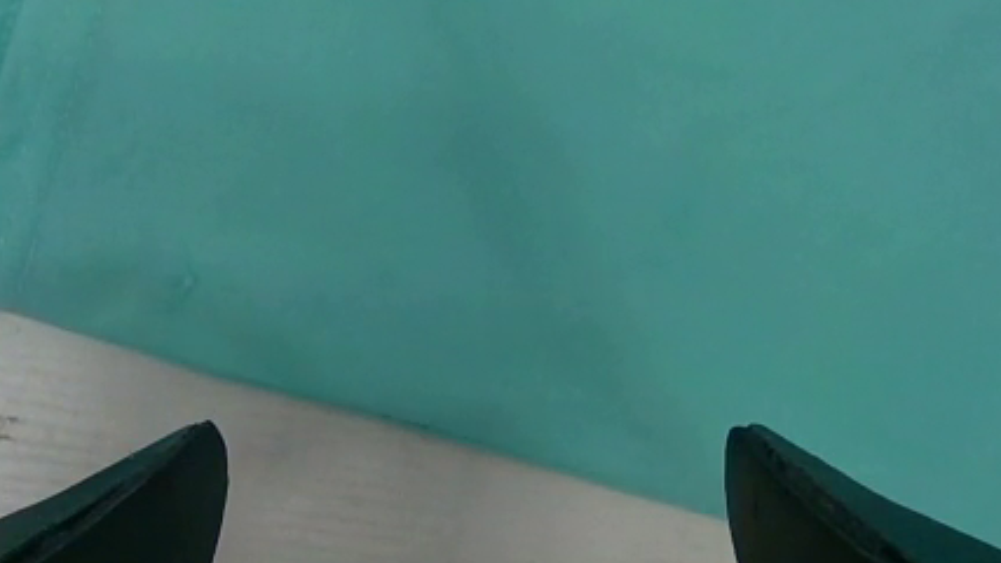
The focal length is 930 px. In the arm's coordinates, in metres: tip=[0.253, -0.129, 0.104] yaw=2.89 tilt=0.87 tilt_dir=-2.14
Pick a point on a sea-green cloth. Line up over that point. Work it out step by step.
Sea-green cloth: at (573, 116)
Going straight down, the gripper lands at: (372, 381)
Error right in the image ≈ 0.053 m
Error up in the image ≈ 0.068 m
Image right, in the arm's axes = (cos(yaw), sin(yaw)) = (cos(2.89), sin(2.89)) = (-0.969, 0.249)
Image up, in the arm's axes = (-sin(yaw), cos(yaw)) = (-0.249, -0.969)
Move = error right × image right + error up × image up = 0.053 × (-0.969, 0.249) + 0.068 × (-0.249, -0.969) = (-0.068, -0.053) m
New position = tip + move = (0.253, -0.129) + (-0.068, -0.053) = (0.185, -0.182) m
Length of the move = √((-0.068)² + (-0.053)²) = 0.086 m
Lined up to begin with (within 0.02 m)? 0.086 ≥ 0.02, so no
